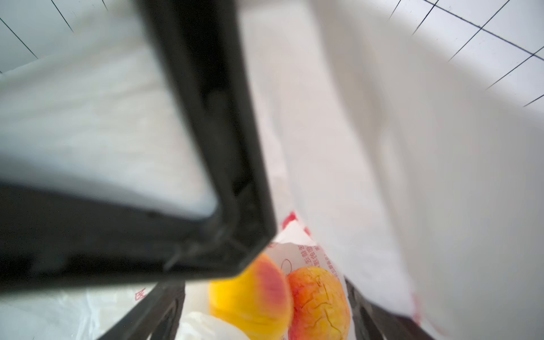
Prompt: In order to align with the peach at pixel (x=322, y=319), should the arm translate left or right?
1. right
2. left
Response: 1

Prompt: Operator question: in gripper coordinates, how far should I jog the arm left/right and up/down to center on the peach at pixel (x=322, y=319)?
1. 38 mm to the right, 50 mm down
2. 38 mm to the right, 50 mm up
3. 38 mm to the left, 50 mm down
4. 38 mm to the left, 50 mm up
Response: 1

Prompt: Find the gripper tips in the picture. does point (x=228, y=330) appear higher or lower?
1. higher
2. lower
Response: 2

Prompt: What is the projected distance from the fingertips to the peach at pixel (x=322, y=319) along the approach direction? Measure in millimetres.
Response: 8 mm

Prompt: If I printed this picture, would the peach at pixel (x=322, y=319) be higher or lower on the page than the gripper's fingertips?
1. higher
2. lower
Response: 2

